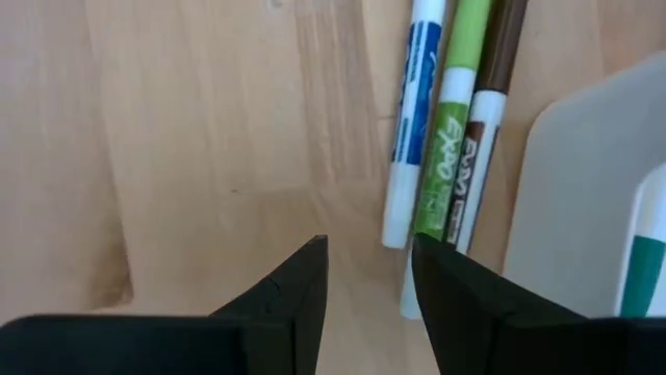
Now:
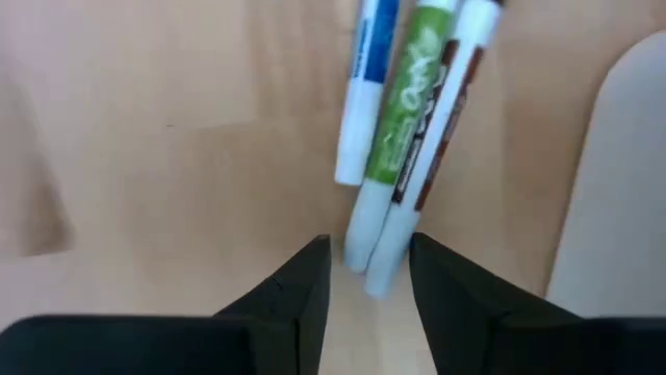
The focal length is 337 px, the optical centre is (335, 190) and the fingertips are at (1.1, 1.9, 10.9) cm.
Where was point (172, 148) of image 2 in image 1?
[234, 210]
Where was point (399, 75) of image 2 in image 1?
[432, 154]
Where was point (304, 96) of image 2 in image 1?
[348, 168]
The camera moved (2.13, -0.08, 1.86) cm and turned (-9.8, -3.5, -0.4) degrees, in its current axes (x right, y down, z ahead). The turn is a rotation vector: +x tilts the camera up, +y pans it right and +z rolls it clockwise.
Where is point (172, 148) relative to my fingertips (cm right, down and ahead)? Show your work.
In image 1: (234, 210)
Lens distortion: small
Without the rotation = (234, 210) rotated by (9.8, 3.5, 0.4) degrees = (256, 152)
Shift in x = 256 - 172 = 84 px
Pixels from centre = 256 - 335 = -79 px
Depth = (focal length × move right - pixels from centre × move ahead) / shift = (337 × 2.13 - (-79) × 1.86) / 84 = (717.81 - (-146.94)) / 84 = 864.75 / 84 = 10.3 cm
Right of the camera = (x - centre x) × depth / focal length = (172 - 335) × 10.3 / 337 = -5.0 cm
Down from the camera = (y - centre y) × depth / focal length = (148 - 190) × 10.3 / 337 = -1.3 cm
Offset = (right, down, depth) - fingertips = (-5.0, -1.3, 10.3) - (1.1, 1.9, 10.9) = (-6.1, -3.2, -0.6) cm
Is that point where the fingertips would close? no
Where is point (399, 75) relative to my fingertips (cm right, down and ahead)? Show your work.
In image 1: (432, 154)
Lens distortion: small
Without the rotation = (432, 154) rotated by (9.8, 3.5, 0.4) degrees = (459, 93)
Shift in x = 459 - 399 = 60 px
Pixels from centre = 459 - 335 = 124 px
Depth = (focal length × move right - pixels from centre × move ahead) / shift = (337 × 2.13 - 124 × 1.86) / 60 = (717.81 - 230.64) / 60 = 487.17 / 60 = 8.1 cm
Right of the camera = (x - centre x) × depth / focal length = (399 - 335) × 8.1 / 337 = 1.5 cm
Down from the camera = (y - centre y) × depth / focal length = (75 - 190) × 8.1 / 337 = -2.8 cm
Offset = (right, down, depth) - fingertips = (1.5, -2.8, 8.1) - (1.1, 1.9, 10.9) = (0.4, -4.7, -2.8) cm
Is that point where the fingertips would close? no
